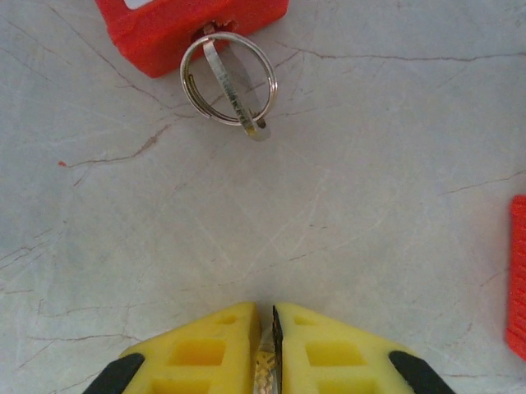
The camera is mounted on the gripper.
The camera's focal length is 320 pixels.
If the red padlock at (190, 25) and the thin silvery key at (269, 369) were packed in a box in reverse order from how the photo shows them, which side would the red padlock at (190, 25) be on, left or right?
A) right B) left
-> A)
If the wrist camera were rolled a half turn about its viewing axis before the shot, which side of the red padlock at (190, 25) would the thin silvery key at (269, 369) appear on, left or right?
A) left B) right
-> A)
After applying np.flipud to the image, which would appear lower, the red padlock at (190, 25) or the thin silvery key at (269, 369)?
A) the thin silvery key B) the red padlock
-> B)
